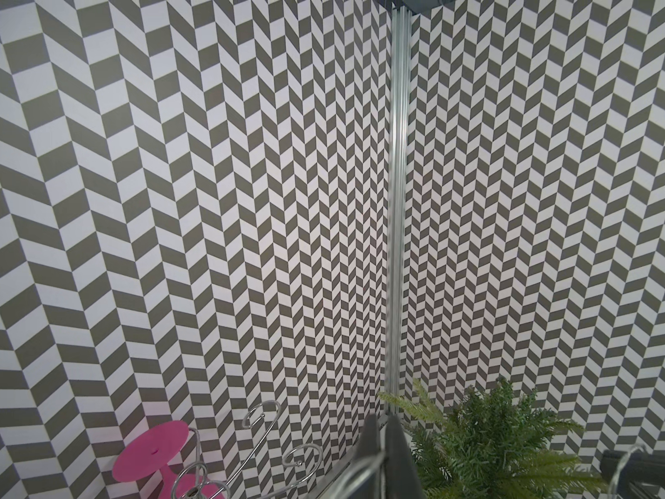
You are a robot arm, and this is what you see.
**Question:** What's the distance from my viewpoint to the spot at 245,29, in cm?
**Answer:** Maybe 37.9cm.

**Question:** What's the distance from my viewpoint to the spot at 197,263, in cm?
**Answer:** Maybe 39.0cm.

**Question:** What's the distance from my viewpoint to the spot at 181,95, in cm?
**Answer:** Maybe 34.6cm.

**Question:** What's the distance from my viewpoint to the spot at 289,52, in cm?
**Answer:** Maybe 42.8cm.

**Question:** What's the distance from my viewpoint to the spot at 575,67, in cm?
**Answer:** Maybe 41.4cm.

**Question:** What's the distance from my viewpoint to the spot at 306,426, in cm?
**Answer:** Maybe 58.5cm.

